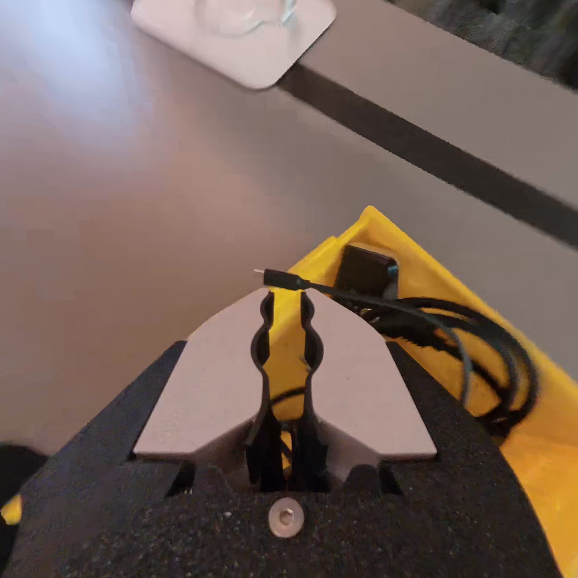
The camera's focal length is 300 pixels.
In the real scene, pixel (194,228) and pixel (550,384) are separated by 32 cm, point to point.
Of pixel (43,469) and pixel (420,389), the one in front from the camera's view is pixel (420,389).
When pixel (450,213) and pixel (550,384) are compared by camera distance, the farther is pixel (450,213).
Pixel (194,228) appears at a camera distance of 32 cm.
